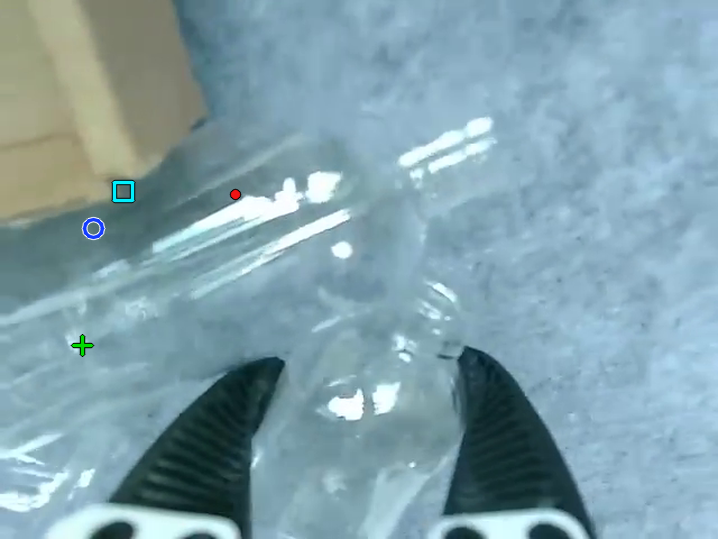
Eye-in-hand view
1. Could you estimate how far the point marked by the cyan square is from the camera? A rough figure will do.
11 cm
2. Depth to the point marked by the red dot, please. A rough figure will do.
11 cm
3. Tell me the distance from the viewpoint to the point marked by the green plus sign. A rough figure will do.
13 cm
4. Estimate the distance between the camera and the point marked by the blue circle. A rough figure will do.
11 cm
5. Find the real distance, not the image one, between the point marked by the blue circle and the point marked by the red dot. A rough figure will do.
3 cm
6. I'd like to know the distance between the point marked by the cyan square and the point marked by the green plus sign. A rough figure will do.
5 cm
